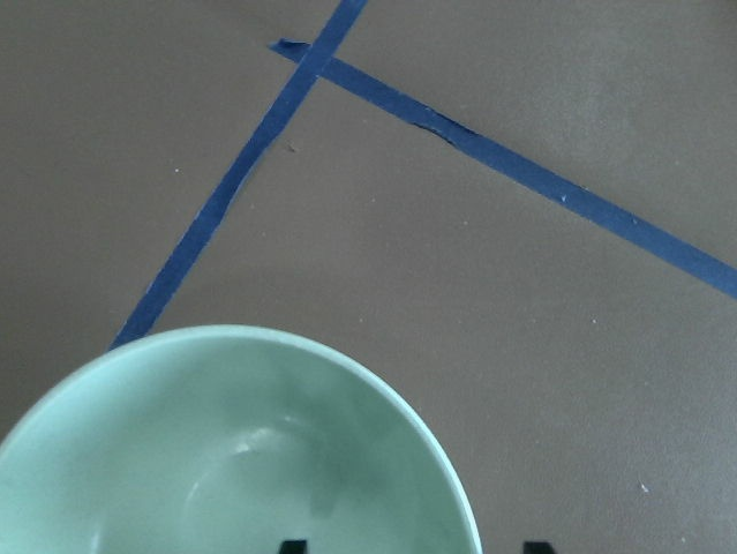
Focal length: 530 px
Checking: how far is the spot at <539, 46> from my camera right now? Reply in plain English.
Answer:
Its depth is about 8.5 inches.
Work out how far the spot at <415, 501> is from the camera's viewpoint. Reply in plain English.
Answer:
Around 7.2 inches.
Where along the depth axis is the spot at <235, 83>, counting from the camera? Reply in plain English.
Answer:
It's roughly 8.5 inches from the lens.
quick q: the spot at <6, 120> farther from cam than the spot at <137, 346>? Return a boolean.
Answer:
true
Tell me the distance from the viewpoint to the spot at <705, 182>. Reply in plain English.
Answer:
About 8.0 inches.
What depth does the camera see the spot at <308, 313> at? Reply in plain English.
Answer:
It's about 7.8 inches away.
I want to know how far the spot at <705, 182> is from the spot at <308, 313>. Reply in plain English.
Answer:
I get 6.3 inches.
